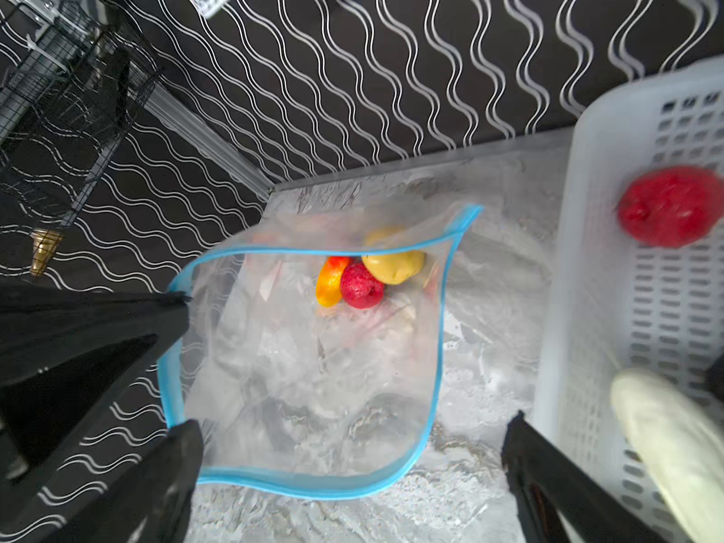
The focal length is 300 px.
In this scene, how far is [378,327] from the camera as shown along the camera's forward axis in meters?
0.396

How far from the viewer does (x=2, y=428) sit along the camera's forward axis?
0.098m

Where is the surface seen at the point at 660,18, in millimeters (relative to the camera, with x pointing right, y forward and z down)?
(268, 275, -213)

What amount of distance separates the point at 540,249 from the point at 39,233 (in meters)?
0.574

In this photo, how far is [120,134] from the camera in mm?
428

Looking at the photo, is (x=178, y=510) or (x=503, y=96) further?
(x=503, y=96)

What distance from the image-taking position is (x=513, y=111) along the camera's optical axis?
15.42 inches

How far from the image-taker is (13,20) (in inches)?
16.03

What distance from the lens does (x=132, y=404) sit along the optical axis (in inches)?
21.91

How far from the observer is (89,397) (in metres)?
0.110

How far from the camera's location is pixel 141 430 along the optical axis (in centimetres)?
56.9

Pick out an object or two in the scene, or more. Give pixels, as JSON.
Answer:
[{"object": "gaping zip-top bag", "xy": [311, 376]}]

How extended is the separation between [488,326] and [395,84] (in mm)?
319

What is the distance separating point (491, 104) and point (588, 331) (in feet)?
0.972

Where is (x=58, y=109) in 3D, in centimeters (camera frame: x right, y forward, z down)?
(-46.7, 44.7, -23.3)

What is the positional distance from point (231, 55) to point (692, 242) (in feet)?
1.886

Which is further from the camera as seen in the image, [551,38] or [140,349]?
[551,38]
